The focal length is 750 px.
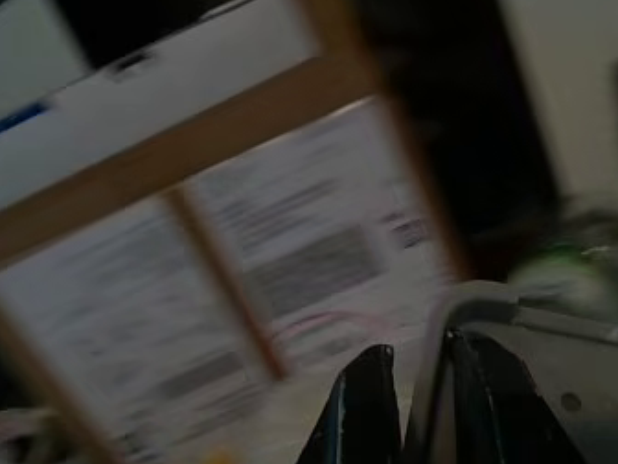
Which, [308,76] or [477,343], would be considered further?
[308,76]

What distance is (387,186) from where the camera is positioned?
370 mm

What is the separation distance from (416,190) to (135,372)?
0.580 ft

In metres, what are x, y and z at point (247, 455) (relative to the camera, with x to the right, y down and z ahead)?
(-0.024, 0.087, 0.289)

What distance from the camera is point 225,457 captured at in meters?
0.41

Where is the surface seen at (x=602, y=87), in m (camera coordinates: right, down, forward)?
(0.261, -0.129, 0.644)

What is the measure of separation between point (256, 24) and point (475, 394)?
0.29 meters

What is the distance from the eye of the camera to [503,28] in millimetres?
700

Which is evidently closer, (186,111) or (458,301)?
(458,301)

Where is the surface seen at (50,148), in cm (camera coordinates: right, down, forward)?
(-12.4, -4.0, 36.7)

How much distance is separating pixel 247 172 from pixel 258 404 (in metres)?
0.13

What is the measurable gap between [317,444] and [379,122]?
0.955ft

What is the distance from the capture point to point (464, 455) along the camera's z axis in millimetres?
84

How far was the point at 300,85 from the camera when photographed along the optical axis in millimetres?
357

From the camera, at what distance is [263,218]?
0.38 metres

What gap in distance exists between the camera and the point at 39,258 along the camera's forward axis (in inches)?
15.07

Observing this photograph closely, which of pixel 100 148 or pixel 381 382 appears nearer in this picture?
pixel 381 382

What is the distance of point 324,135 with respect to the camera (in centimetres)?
36.4

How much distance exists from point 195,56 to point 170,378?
16.8 cm

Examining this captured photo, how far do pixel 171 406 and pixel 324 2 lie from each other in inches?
8.78

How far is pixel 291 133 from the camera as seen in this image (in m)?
0.36
